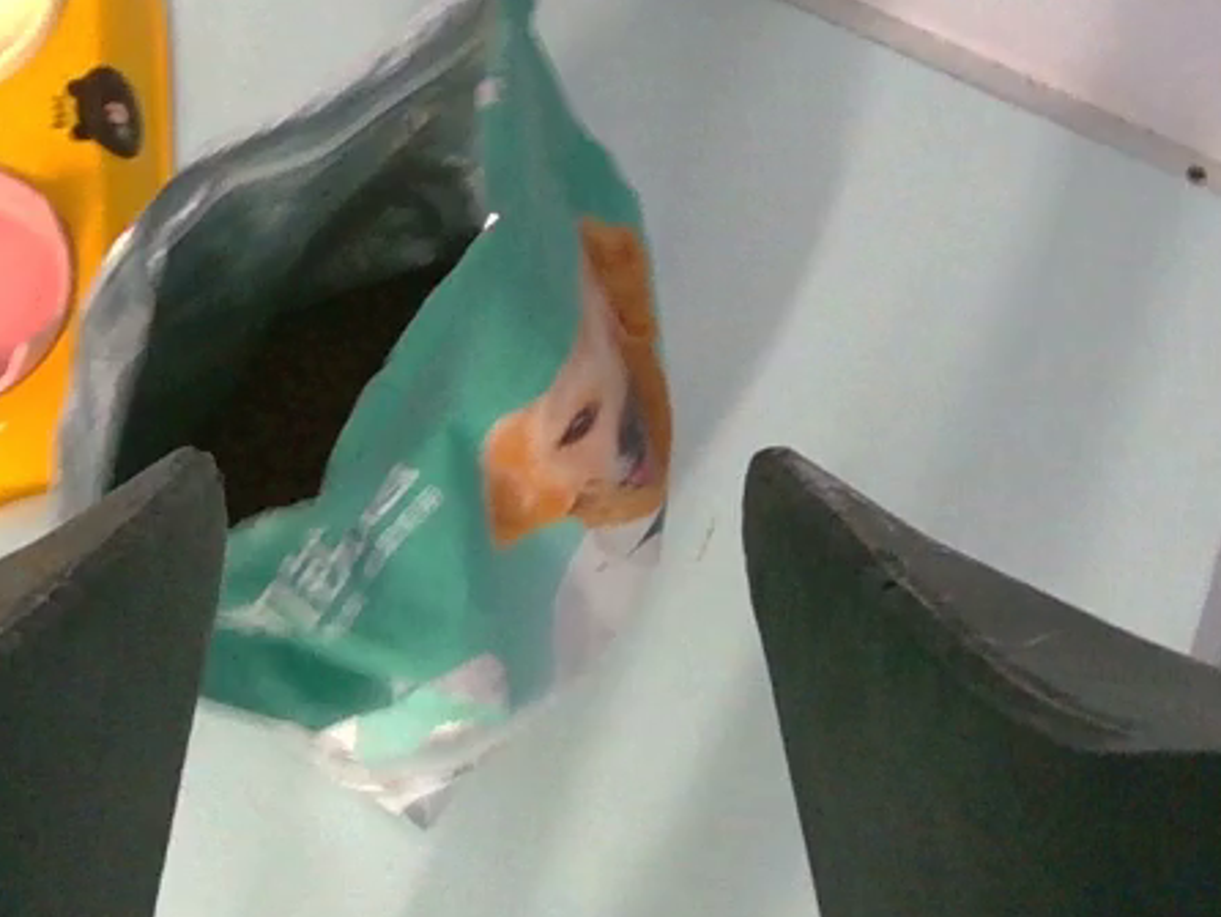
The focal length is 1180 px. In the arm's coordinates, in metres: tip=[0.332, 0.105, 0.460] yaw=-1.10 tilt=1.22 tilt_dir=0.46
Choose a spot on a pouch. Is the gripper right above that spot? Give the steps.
Pouch: pixel (477, 483)
Spot straight below the gripper: (462, 596)
Gap right in the image: about 0.004 m
Gap up in the image: about 0.025 m
Image right, in the arm's axes = (cos(yaw), sin(yaw)) = (cos(-1.10), sin(-1.10)) = (0.454, -0.891)
Image up, in the arm's axes = (-sin(yaw), cos(yaw)) = (0.891, 0.454)
Move = gap right * image right + gap up * image up = 0.004 * (0.454, -0.891) + 0.025 * (0.891, 0.454) = (0.024, 0.008) m
Target = tip + move = (0.332, 0.105) + (0.024, 0.008) = (0.356, 0.113) m
Distance to move = sqrt(0.024^2 + 0.008^2) = 0.025 m
Lined up (within 0.02 m)? 0.025 >= 0.02, so no
